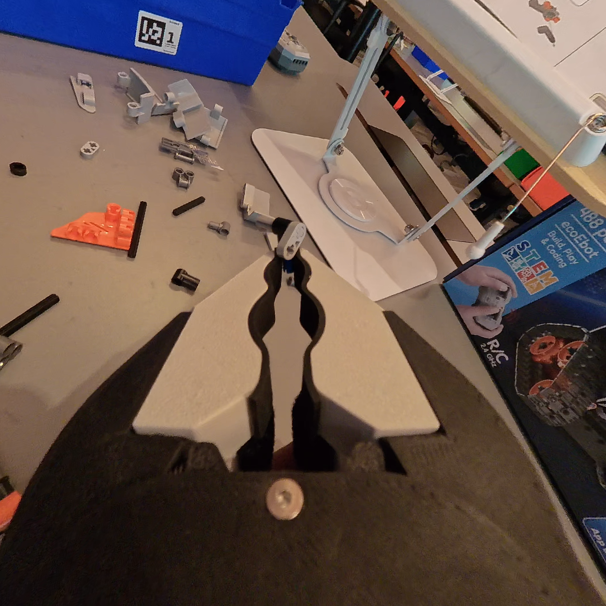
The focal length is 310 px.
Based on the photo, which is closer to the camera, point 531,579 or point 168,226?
point 531,579

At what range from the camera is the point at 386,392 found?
0.074 m

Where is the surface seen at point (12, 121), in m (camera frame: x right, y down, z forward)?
(-0.186, -0.116, 0.184)

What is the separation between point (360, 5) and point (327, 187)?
2.628 meters

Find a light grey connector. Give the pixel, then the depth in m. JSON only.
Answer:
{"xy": [290, 233], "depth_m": 0.118}

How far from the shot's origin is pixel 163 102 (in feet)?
0.822

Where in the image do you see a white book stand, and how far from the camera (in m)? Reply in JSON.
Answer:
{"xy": [343, 215], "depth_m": 0.320}

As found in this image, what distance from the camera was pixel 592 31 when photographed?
0.186 metres

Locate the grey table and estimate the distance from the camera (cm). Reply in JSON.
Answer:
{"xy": [15, 272], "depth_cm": 14.8}

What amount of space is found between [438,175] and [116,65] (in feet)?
1.735

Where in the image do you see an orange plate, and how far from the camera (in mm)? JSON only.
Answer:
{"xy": [96, 228], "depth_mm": 173}

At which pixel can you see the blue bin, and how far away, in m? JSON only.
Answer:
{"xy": [76, 0], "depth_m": 0.216}

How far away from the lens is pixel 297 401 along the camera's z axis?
193 mm

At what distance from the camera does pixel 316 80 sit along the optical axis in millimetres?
512

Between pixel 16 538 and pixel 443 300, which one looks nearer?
pixel 16 538

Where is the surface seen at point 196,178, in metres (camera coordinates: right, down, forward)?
(-0.088, -0.102, 0.246)

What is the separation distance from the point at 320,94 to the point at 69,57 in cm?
36.4

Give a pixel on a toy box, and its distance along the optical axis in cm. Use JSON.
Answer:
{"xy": [562, 353], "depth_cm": 27.5}

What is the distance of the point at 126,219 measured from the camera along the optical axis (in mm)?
180

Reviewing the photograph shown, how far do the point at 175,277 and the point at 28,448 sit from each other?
3.99 inches

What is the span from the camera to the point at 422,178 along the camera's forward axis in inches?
20.78

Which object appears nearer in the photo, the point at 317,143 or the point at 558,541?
the point at 558,541

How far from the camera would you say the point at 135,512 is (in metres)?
0.049
